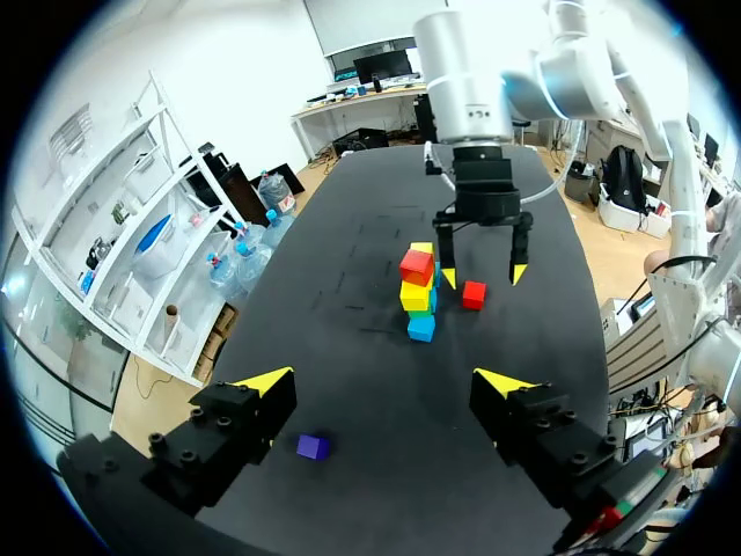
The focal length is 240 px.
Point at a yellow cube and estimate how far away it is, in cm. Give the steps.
Position in the image: (415, 295)
Edges: (400, 292), (428, 292)
Size in pixels = 428 - 400 = 28 px
Physical size ~ 3.4 cm
Depth = focal length * physical size / size in pixels = 240 * 3.4 / 28 = 29.1 cm
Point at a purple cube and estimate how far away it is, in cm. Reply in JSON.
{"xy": [313, 446], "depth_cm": 25.3}
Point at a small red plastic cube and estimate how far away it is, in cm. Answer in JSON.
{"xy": [475, 290], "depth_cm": 33.6}
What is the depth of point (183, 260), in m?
1.104
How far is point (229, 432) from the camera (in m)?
0.052
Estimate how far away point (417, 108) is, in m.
1.933
